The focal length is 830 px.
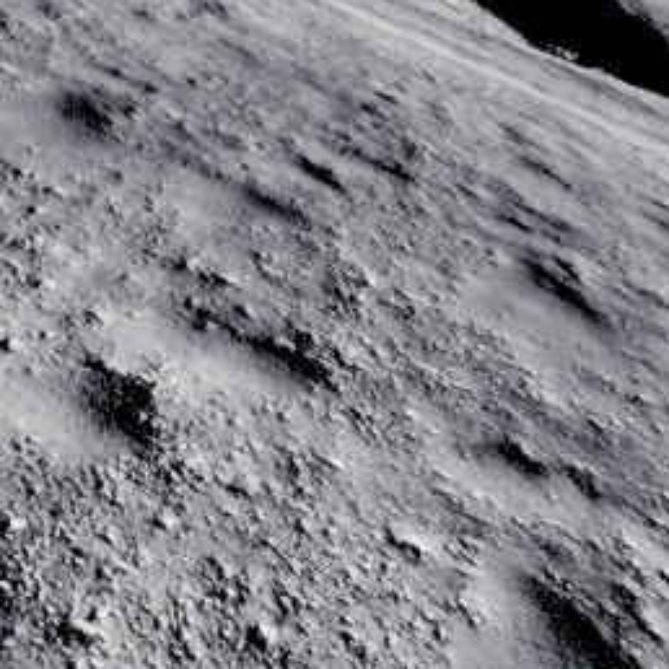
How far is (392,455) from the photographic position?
4.16 m

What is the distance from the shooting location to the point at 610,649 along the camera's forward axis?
333 centimetres

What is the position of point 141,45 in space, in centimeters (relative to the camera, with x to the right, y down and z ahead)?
(-201, -316, 943)

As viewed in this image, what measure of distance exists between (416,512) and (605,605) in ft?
3.08

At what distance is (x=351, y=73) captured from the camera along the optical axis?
38.7 ft

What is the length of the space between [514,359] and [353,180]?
9.57ft

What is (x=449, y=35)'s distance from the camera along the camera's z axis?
45.9 metres

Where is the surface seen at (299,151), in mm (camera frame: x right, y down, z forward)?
(-269, -1729, 7930)

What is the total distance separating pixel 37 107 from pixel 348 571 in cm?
502

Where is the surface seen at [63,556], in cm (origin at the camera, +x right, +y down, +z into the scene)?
(-89, 76, 309)

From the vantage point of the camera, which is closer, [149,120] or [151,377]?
[151,377]

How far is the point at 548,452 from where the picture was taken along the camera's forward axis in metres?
4.57

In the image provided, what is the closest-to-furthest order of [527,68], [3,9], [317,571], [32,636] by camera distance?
[32,636], [317,571], [3,9], [527,68]

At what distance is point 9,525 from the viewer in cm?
316

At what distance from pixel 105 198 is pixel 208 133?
2.01 meters

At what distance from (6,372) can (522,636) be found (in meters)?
2.48

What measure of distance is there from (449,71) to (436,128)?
21.0ft

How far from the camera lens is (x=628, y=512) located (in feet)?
14.0

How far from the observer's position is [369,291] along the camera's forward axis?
5737 millimetres

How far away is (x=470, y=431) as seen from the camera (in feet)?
14.9

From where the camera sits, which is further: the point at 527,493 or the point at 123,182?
the point at 123,182

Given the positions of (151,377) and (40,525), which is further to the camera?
(151,377)

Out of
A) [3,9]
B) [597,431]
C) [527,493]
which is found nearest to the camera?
[527,493]
